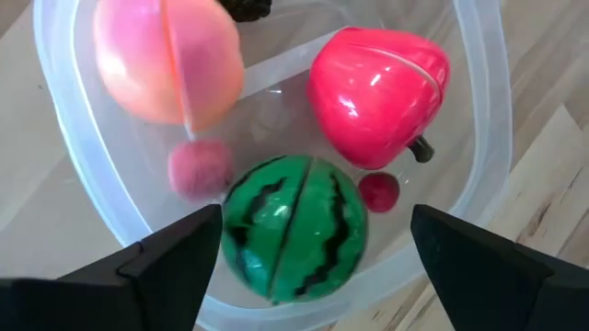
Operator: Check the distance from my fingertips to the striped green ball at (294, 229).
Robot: 0.5 inches
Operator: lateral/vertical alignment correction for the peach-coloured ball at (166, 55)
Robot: 2.0 inches to the left / 2.2 inches up
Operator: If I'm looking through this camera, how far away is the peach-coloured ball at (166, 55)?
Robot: 3.7 inches
